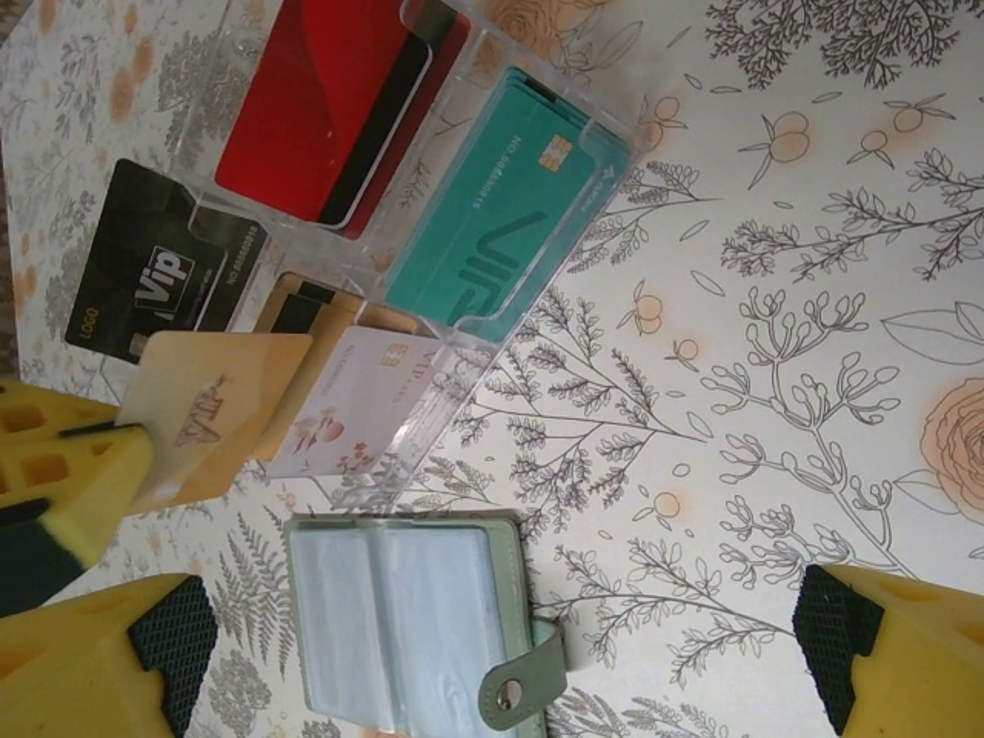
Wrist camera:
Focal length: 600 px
wrist-cam end effector alignment to the black card at column 162, row 272: 130 mm to the left, 7 mm up
forward gap from the jaw tips along the gripper's pointing direction to the tan credit card at column 206, row 391: 106 mm
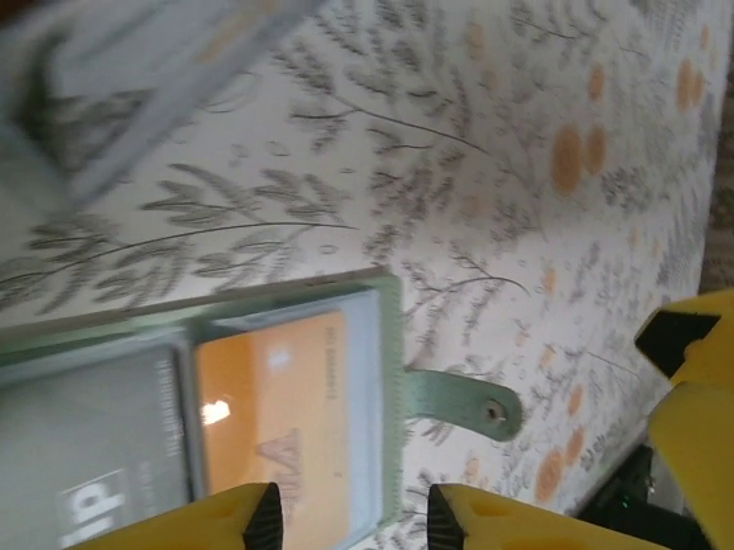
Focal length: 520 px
forward gap from the jaw tips along the gripper's pointing direction to the tan credit card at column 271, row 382: 60 mm
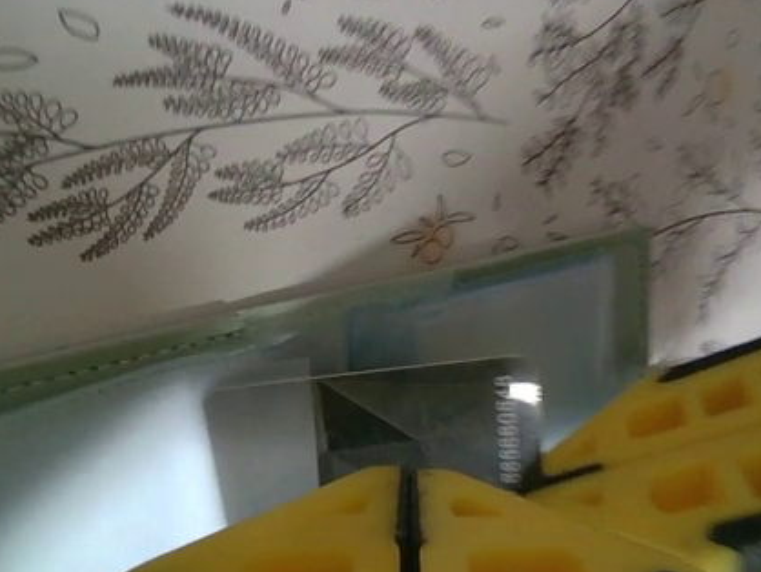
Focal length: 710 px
forward gap from the jaw tips along the gripper's pointing direction to the black VIP card at column 468, row 418: 23 mm
